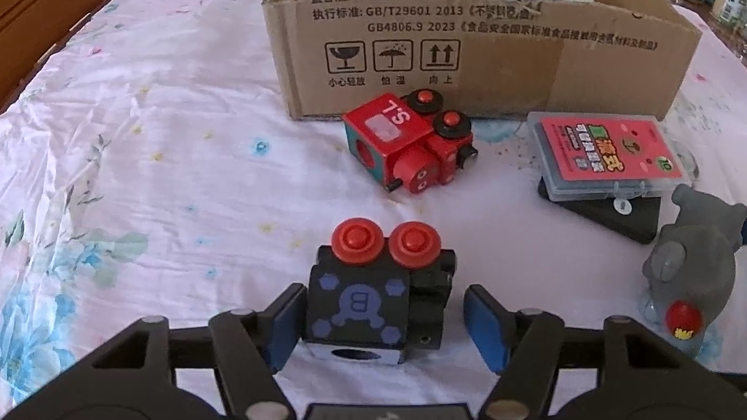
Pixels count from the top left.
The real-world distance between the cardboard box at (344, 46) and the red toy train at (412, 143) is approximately six centimetres.
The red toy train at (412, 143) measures six centimetres across.
